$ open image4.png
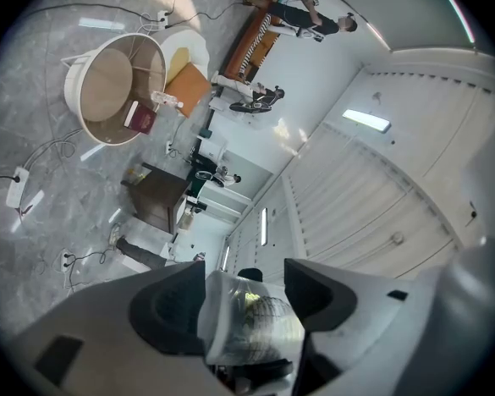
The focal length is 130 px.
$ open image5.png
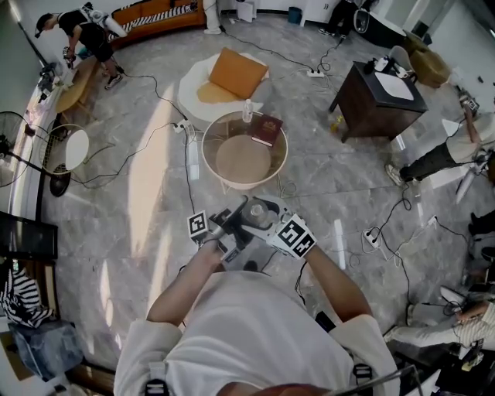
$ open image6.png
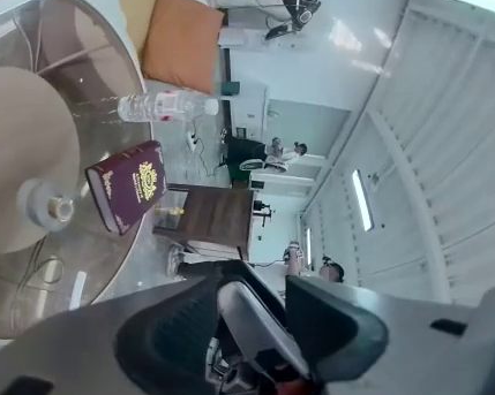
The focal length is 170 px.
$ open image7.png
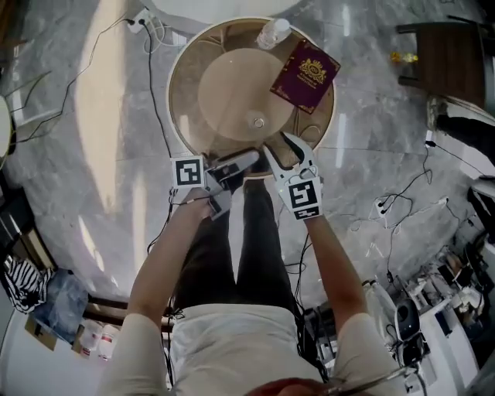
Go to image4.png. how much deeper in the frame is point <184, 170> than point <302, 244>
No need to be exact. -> About 1.1 m
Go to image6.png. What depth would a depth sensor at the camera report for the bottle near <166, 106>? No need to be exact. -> About 0.3 m
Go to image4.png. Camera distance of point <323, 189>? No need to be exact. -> About 2.4 m
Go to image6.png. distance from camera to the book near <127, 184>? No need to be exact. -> About 0.3 m
